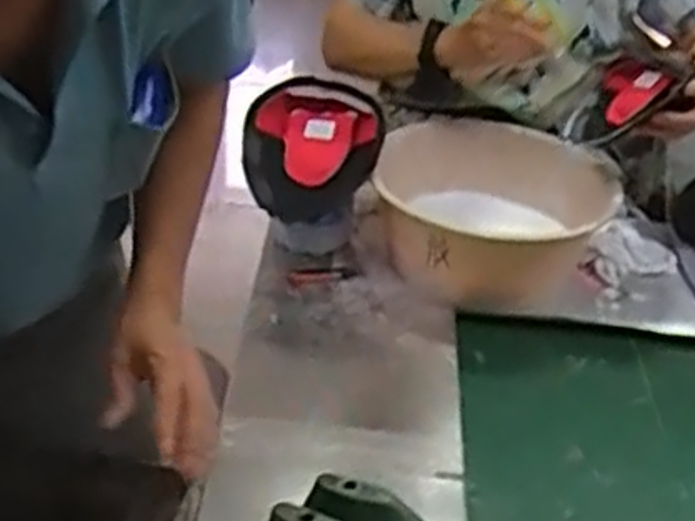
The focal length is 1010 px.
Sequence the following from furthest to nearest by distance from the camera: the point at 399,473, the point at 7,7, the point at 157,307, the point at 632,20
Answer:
the point at 632,20 → the point at 399,473 → the point at 157,307 → the point at 7,7

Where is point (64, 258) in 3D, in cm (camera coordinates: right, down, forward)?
(-24.6, -0.1, 88.1)

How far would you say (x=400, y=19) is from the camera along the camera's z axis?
1387 mm

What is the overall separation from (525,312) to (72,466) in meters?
0.558

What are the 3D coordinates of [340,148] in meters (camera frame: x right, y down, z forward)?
(-0.008, -0.136, 1.245)

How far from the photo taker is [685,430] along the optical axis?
110.3cm

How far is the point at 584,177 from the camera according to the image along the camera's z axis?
1290 millimetres

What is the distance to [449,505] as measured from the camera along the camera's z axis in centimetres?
95.5

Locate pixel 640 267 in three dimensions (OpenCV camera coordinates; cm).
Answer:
(37.4, 0.9, 129.3)

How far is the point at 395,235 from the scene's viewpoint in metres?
1.226

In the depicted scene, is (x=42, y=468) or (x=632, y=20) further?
(x=632, y=20)

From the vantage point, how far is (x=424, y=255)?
119.5 centimetres

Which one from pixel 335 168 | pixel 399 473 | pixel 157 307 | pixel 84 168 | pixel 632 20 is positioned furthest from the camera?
pixel 632 20

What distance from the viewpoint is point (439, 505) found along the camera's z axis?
3.131ft

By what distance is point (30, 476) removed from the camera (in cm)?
92.6

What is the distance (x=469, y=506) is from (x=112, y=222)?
42.9 centimetres

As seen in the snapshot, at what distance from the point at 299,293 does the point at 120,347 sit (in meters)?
0.406

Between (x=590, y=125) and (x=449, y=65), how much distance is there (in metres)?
0.187

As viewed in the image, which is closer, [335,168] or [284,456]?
[284,456]

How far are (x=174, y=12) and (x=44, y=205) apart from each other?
182mm

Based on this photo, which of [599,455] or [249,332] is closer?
[599,455]

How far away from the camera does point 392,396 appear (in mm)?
1153

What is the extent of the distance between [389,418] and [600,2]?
0.625 m
